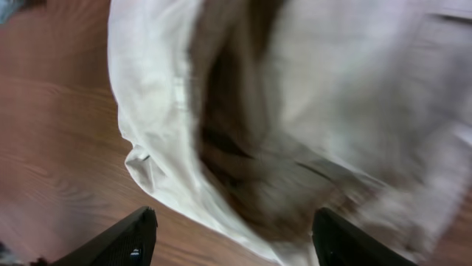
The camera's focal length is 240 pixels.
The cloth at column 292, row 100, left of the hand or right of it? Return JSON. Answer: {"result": "right"}
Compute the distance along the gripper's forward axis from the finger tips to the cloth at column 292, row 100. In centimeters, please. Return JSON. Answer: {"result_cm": 11.5}
